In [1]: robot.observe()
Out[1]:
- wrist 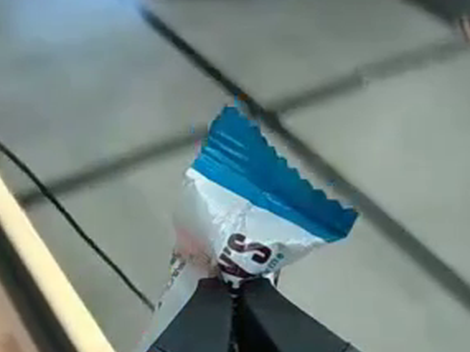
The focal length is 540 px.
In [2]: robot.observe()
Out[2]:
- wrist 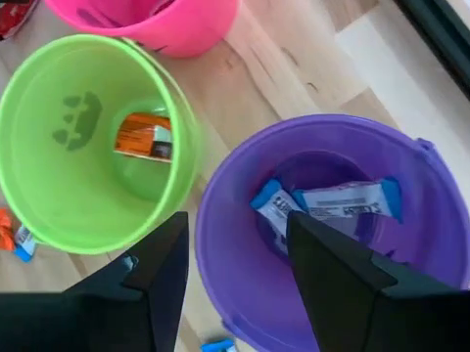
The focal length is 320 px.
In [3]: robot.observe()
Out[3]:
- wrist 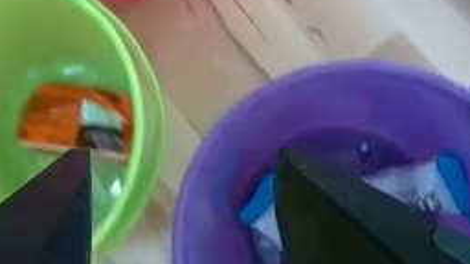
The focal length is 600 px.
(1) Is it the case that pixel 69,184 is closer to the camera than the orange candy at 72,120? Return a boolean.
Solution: True
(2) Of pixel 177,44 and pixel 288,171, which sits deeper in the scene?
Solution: pixel 177,44
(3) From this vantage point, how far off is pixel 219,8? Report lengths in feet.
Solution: 1.2
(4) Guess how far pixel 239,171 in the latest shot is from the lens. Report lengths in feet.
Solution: 1.1
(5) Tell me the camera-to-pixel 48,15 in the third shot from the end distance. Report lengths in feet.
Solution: 8.1
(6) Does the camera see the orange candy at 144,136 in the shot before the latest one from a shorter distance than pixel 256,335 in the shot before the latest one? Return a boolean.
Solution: False
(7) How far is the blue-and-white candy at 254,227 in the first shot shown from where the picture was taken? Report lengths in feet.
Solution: 0.3
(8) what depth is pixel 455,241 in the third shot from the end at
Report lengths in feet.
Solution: 5.4
